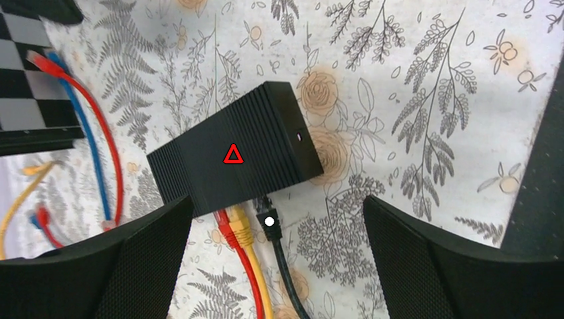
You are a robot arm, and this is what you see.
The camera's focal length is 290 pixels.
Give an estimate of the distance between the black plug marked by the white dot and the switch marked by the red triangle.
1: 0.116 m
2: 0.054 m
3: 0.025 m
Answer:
2
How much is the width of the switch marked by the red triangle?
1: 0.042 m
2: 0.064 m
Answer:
2
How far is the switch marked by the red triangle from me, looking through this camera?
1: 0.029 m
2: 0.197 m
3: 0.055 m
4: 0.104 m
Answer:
2
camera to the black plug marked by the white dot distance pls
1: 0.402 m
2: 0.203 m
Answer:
2
